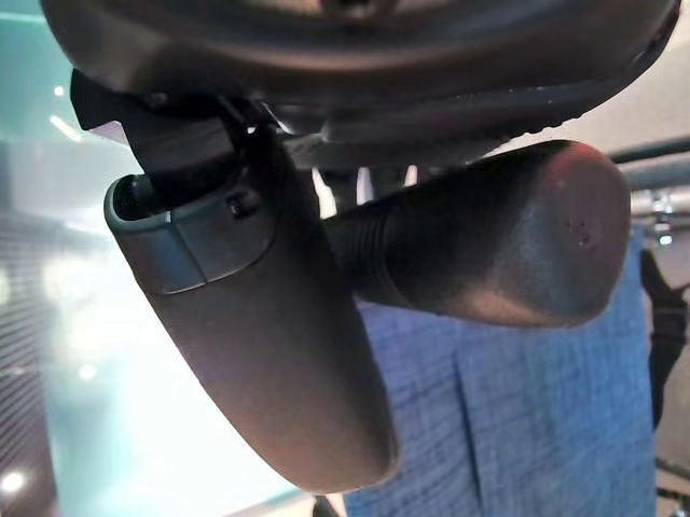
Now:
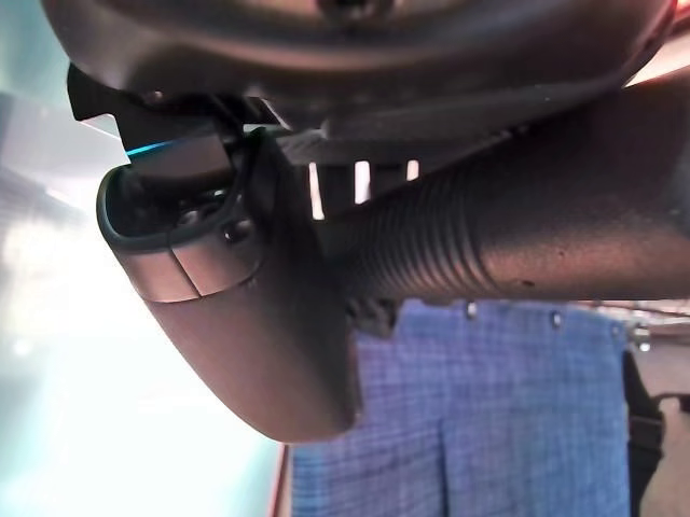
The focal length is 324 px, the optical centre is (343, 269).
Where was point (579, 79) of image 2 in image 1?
on the gripper
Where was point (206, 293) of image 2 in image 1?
moved
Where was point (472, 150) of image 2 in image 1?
on the gripper
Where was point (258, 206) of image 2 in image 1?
on the gripper
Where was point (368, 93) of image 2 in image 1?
on the gripper
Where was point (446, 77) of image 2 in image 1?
on the gripper
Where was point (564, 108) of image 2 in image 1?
on the gripper
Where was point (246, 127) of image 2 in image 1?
on the gripper
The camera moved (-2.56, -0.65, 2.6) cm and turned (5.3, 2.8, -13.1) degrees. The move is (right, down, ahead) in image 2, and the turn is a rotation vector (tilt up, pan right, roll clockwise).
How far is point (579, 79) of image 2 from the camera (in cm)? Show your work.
In image 1: it moves with the camera, so can't triangulate
Depth by eye ≈ 5.4 cm
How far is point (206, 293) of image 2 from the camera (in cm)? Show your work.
In image 1: it moved, so can't triangulate
Depth by eye ≈ 6.8 cm
